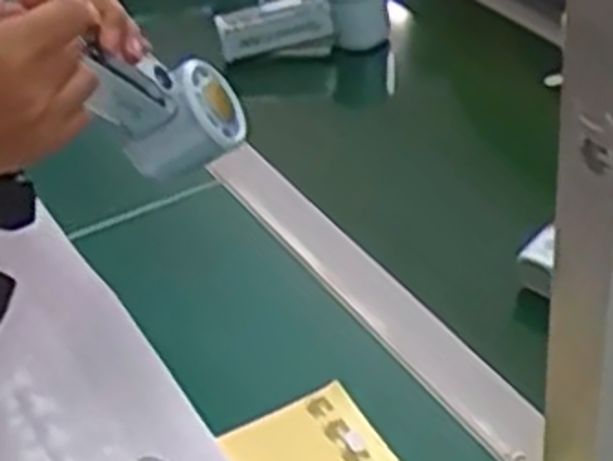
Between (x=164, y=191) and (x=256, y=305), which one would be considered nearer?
(x=164, y=191)

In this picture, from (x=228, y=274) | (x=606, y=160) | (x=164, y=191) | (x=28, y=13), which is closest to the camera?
(x=606, y=160)

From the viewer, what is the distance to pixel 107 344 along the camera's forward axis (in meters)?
0.662

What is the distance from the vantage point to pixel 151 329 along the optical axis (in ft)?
3.069

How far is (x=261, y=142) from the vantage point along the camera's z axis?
1.086 m

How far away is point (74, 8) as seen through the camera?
0.562m

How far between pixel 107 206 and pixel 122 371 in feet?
0.613

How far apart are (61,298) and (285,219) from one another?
284 millimetres

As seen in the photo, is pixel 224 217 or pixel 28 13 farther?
pixel 224 217

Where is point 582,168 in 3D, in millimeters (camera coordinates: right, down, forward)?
(111, -25, 446)

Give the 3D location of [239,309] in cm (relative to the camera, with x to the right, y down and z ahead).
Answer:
(-5.6, 6.7, 96.0)

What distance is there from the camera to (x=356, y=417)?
0.652 meters

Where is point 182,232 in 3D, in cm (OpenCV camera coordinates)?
(-9.4, 0.2, 87.2)

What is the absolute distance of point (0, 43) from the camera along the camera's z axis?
1.740ft

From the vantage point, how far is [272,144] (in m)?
1.100

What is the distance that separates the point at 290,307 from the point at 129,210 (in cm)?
20.5

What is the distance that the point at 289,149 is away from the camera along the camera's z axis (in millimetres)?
1123

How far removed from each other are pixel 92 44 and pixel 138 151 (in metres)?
0.085

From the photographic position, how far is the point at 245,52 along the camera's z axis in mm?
1047

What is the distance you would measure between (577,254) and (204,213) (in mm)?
436

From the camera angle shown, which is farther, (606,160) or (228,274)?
(228,274)

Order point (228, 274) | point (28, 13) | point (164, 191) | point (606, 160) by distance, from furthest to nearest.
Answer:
point (228, 274) > point (164, 191) > point (28, 13) > point (606, 160)

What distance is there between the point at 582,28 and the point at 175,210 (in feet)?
1.608
